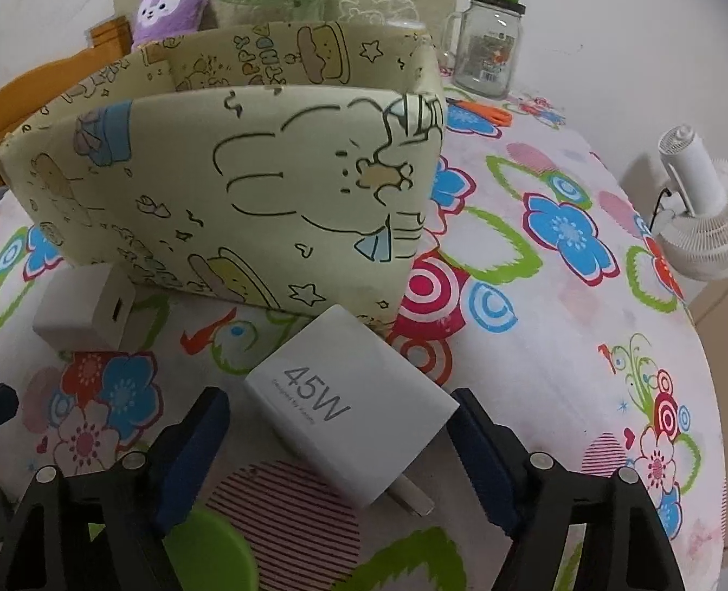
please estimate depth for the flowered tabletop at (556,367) About 136 mm.
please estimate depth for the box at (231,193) About 85 mm.
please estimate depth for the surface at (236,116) About 66 mm.
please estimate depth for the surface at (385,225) About 90 mm.
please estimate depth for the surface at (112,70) About 128 mm.
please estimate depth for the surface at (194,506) About 91 mm.
